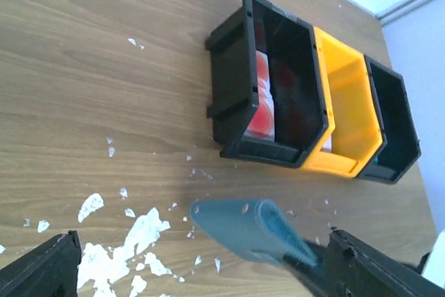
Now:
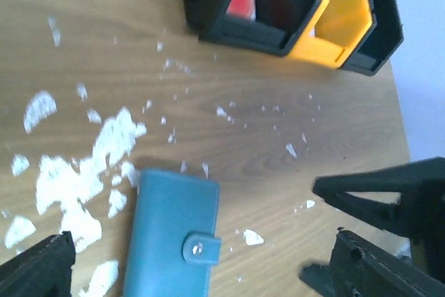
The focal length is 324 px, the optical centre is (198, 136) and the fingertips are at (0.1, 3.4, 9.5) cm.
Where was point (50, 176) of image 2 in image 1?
[90, 259]
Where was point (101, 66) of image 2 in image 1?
[141, 173]
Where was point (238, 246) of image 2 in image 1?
out of view
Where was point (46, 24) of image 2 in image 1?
[105, 140]
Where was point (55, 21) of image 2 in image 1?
[112, 138]
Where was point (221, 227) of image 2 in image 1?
out of view
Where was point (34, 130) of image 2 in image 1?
[85, 221]
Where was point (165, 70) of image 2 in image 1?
[191, 177]
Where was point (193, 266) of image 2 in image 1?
out of view
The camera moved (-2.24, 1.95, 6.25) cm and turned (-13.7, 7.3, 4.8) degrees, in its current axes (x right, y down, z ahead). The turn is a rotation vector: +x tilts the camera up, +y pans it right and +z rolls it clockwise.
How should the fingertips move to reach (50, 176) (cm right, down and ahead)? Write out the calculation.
Same point in image 1: (90, 259)
Lens distortion: small, but there's too little parallax to triangulate reliably
Estimated depth ~ 20.1 cm
Right of the camera = (x - centre x) * depth / focal length = (50 - 198) * 20.1 / 324 = -9.2 cm
Down from the camera = (y - centre y) * depth / focal length = (176 - 136) * 20.1 / 324 = 2.5 cm
From the fingertips = (right, down, depth) - fingertips = (-9.2, 2.5, 20.1) - (0.1, 3.4, 9.5) = (-9.3, -0.9, 10.6) cm
Between the fingers? no
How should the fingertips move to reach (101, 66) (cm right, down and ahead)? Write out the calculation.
Same point in image 1: (141, 173)
Lens distortion: small
Corrected for the turn = (141, 173) rotated by (13.7, -7.3, -4.8) degrees = (97, 102)
Parallax in y = 102 - 66 = 36 px
Pixels from centre = 102 - 136 = -34 px
Depth = (focal length * move down - pixels from centre * move ahead) / parallax = (324 * 1.95 - (-34) * 6.25) / 36 = (631.8 - (-212.5)) / 36 = 844.3 / 36 = 23.5 cm
Right of the camera = (x - centre x) * depth / focal length = (101 - 198) * 23.5 / 324 = -7.0 cm
Down from the camera = (y - centre y) * depth / focal length = (66 - 136) * 23.5 / 324 = -5.1 cm
From the fingertips = (right, down, depth) - fingertips = (-7.0, -5.1, 23.5) - (0.1, 3.4, 9.5) = (-7.1, -8.5, 14.0) cm
Between the fingers? no
